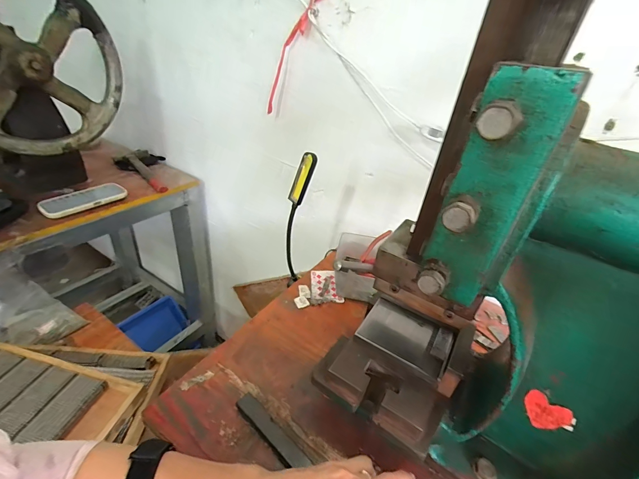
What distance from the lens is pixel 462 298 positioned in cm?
22.4

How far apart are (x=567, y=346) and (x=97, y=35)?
3.277ft

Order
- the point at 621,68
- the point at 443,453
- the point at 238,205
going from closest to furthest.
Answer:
the point at 443,453, the point at 621,68, the point at 238,205

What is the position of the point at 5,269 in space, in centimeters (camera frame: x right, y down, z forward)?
(-62.1, 6.0, 62.9)

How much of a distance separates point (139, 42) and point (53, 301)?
2.186 feet

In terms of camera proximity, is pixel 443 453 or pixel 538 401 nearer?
pixel 538 401

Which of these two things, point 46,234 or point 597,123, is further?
point 46,234

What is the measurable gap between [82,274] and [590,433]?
1884 mm

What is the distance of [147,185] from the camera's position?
86.5 cm

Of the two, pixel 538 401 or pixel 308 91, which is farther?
pixel 308 91

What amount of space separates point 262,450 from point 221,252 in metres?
0.791

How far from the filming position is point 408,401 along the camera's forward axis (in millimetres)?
316

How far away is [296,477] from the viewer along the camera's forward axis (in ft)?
0.896

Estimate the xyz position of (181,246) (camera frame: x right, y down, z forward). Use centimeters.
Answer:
(-48.5, 2.5, 111.6)

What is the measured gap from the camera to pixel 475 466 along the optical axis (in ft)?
1.119

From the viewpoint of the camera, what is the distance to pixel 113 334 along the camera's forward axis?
742 mm

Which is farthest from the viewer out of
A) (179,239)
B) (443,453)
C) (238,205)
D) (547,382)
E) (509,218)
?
(179,239)

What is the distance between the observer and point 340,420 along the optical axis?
1.272ft

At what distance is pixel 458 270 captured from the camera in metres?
0.218

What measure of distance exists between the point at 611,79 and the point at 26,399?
0.965 m

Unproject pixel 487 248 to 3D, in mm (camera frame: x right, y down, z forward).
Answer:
(107, 6, 201)

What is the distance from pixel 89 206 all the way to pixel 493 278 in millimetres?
836

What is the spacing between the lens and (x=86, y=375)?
54.7 cm
